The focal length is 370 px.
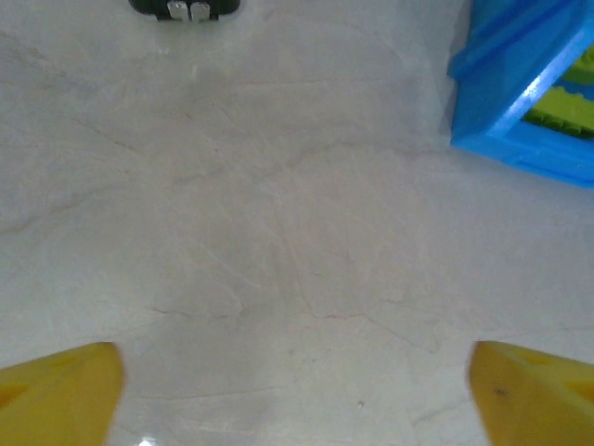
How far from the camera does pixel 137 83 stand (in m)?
0.227

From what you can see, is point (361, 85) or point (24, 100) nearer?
point (24, 100)

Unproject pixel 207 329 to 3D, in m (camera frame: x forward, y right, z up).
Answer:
(0.229, -0.053, -0.066)

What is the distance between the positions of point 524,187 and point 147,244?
0.276 meters

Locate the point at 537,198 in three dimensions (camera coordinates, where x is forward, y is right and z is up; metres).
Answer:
(0.278, 0.190, 0.020)

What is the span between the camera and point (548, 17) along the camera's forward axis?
0.181 metres

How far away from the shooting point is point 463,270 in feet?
0.865

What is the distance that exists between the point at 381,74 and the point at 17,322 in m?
0.281

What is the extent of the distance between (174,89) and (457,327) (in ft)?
0.830

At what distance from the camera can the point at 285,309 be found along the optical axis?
239 mm

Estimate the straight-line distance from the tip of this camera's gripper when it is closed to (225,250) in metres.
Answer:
0.148

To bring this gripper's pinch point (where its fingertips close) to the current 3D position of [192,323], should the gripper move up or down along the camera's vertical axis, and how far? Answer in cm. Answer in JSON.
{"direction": "down", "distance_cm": 2.7}

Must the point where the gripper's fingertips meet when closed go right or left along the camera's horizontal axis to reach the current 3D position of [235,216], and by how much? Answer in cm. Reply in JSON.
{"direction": "left", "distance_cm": 3.7}

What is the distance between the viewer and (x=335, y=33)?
253 millimetres

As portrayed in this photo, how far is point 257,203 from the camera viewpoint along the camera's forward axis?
9.37 inches

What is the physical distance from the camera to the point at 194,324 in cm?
22.7

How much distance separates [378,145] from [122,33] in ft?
0.593

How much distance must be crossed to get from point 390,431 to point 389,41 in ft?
0.899

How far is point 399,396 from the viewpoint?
251mm

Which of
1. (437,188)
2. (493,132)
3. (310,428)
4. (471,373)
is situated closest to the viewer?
(471,373)

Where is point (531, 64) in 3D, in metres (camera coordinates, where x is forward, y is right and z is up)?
(0.186, 0.124, 0.082)

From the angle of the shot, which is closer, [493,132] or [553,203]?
[493,132]

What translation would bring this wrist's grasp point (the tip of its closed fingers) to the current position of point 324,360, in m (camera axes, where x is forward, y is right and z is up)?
(0.149, 0.021, -0.055)

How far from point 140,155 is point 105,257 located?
66 mm

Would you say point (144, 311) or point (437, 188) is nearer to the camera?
point (144, 311)

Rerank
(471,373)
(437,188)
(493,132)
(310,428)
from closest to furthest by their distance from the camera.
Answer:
1. (471,373)
2. (493,132)
3. (310,428)
4. (437,188)

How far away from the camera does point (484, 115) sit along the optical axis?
22.0cm
